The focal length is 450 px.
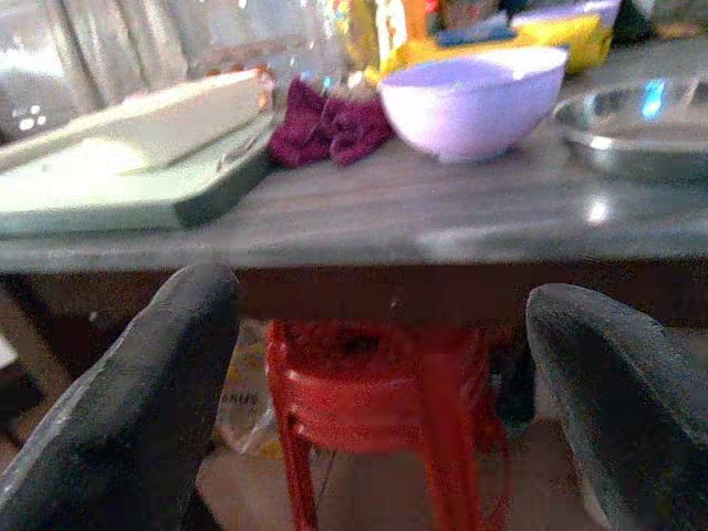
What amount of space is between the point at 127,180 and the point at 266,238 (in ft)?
0.60

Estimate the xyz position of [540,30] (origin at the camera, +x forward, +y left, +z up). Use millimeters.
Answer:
(515, -210, 267)

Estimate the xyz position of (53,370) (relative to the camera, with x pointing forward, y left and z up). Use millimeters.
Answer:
(510, 349, -124)

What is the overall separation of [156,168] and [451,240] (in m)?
0.30

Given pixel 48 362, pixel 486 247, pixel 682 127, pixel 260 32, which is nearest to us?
pixel 486 247

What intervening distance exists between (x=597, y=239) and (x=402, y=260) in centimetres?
10.6

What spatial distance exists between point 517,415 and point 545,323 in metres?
0.97

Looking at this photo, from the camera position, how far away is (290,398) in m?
0.59

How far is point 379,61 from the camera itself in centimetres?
78.4

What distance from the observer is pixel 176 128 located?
42.0 centimetres

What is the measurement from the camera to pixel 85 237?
1.167 ft

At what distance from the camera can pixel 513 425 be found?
962 millimetres

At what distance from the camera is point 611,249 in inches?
9.19

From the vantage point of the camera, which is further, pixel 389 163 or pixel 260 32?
pixel 260 32

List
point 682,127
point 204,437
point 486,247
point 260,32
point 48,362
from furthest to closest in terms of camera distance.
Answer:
point 260,32 → point 48,362 → point 682,127 → point 486,247 → point 204,437

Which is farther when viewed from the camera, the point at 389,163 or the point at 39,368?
the point at 39,368

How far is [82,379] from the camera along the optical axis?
6.2cm

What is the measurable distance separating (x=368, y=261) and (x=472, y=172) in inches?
4.46

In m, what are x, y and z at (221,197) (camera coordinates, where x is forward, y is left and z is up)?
(0.348, 0.106, 0.050)

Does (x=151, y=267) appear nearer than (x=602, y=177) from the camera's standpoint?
No

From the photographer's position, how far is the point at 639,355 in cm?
6.8

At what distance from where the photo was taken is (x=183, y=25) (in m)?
0.90

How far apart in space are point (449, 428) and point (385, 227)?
0.36 m
